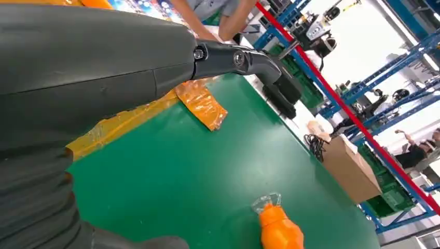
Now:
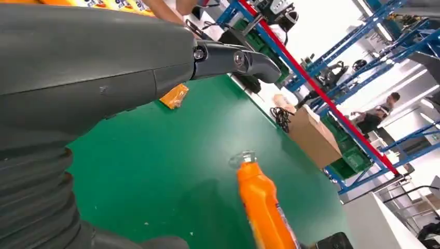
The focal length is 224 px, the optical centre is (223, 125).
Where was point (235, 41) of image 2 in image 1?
hidden
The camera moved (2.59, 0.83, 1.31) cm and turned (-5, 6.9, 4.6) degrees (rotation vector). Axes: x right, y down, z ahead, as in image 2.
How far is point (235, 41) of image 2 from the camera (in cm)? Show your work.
Match in image 1: hidden, so can't triangulate
Depth by eye ≈ 98.8 cm
